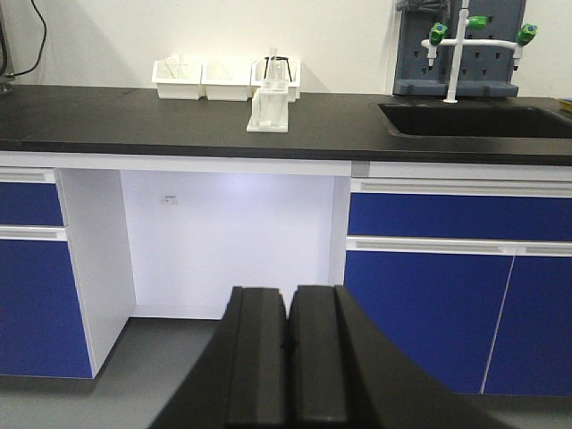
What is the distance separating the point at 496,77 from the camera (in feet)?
5.11

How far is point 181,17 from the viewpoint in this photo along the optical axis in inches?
61.14

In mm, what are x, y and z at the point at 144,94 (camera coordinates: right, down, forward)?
(-486, -363, 1525)

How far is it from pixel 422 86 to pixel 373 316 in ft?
2.70

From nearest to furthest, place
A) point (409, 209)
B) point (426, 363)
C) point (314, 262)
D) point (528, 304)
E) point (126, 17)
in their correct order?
point (409, 209)
point (528, 304)
point (426, 363)
point (314, 262)
point (126, 17)

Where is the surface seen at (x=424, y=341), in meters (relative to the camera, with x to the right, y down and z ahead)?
(0.350, 0.360, 1.124)

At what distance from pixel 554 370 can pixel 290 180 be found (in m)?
0.86

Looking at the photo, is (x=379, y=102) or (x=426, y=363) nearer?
(x=426, y=363)

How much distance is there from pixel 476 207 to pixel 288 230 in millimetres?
580

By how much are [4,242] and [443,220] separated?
1.03 m

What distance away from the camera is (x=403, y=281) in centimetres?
106.3

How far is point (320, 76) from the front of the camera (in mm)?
1611

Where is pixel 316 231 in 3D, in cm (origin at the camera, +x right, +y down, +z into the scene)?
(9.7, 9.8, 138.2)

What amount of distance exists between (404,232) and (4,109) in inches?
44.77

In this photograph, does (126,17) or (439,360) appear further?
(126,17)

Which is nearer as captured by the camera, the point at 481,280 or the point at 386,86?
the point at 481,280

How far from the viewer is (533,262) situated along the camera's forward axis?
3.407 ft

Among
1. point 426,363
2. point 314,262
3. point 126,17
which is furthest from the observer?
point 126,17

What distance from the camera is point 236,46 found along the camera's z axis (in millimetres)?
1584

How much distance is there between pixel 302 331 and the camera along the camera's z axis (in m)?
0.09

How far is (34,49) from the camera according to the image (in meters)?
1.61

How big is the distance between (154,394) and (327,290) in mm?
1303

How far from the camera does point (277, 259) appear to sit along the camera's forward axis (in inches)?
56.18
